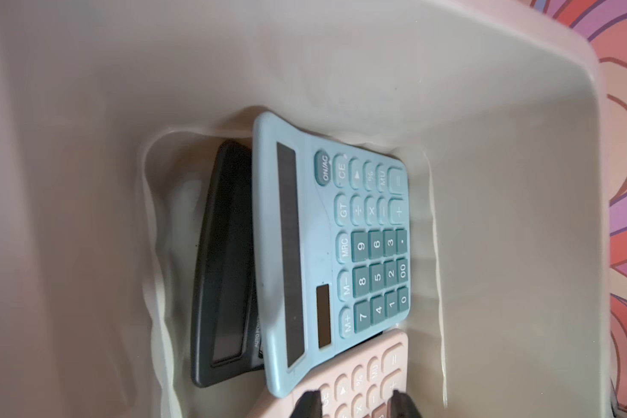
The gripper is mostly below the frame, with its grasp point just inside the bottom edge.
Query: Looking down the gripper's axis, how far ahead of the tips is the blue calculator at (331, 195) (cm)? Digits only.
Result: 10.7
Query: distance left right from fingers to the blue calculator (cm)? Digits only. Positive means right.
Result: -1.3
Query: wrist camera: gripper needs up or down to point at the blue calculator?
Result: up
